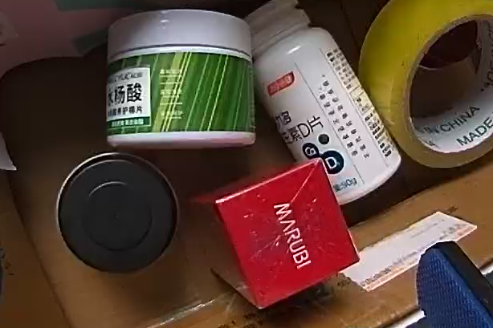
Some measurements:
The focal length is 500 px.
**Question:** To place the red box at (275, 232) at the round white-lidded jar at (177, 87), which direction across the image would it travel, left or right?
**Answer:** Left.

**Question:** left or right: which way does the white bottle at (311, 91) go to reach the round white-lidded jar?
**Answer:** Left.

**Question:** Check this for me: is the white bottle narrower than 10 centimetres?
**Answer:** Yes.

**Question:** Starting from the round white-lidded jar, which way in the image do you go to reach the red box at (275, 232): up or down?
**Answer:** Down.

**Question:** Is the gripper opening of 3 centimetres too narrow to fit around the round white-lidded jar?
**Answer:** Yes.

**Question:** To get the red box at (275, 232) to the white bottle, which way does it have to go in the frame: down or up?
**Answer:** Up.

